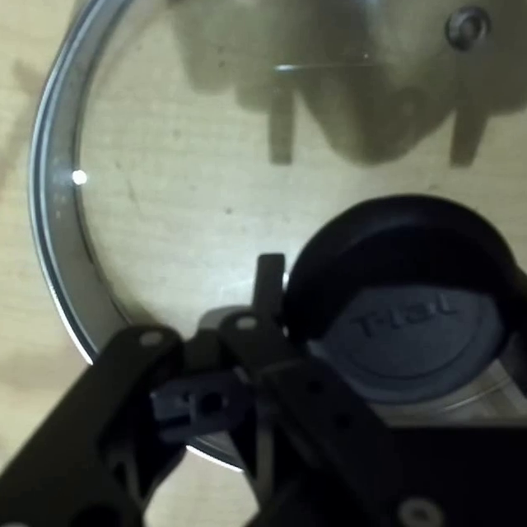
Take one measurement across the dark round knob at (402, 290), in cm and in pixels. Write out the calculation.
Real size ≈ 4.8 cm
Edge pixels: (323, 227), (491, 362)
Size in pixels = √((491 - 323)² + (362 - 227)²) = 216 px
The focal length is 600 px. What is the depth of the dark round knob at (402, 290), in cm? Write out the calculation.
Distance = focal length · real size / size in pixels = 600 · 4.8 / 216 = 13.3 cm
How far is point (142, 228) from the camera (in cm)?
21.4
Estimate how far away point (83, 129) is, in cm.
20.1
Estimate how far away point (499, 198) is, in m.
0.208
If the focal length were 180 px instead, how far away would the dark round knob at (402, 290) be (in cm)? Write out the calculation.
Distance = focal length · real size / size in pixels = 180 · 4.8 / 216 = 4.0 cm
